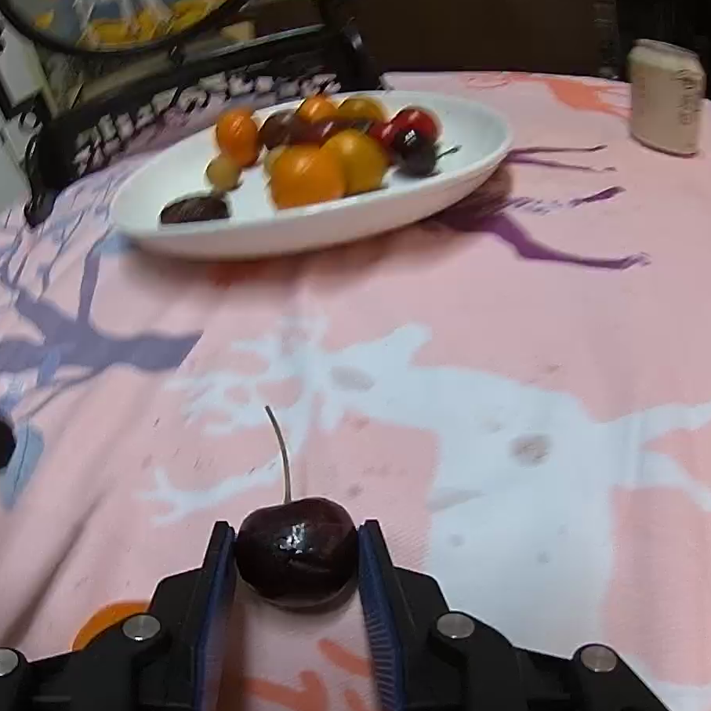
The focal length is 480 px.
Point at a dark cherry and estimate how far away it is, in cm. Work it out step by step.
Position in the image: (295, 551)
Edges: (286, 503), (309, 607)
Size in the image = sqrt((309 - 286)^2 + (607 - 503)^2) = 107 px
Physical size ≈ 2.7 cm
Distance from the camera = focal length * physical size / size in the image = 480 * 2.7 / 107 = 12.1 cm
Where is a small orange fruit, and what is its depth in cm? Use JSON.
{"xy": [308, 175], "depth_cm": 21.2}
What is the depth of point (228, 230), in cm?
19.4
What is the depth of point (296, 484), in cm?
15.0
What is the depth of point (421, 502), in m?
0.136
